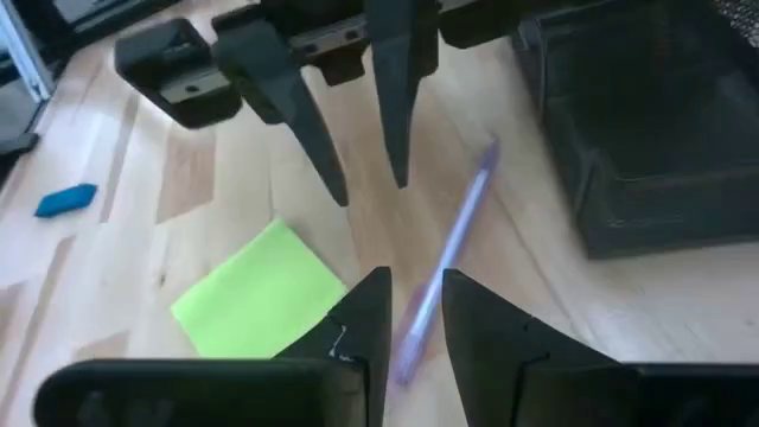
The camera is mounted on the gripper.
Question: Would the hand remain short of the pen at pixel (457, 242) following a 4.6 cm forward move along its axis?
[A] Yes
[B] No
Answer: [A]

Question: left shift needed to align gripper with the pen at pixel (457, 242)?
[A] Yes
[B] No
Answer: [B]

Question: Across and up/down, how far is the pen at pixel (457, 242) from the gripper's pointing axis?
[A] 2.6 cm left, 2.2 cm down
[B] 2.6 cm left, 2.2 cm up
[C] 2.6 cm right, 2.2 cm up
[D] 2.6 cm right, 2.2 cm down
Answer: [D]

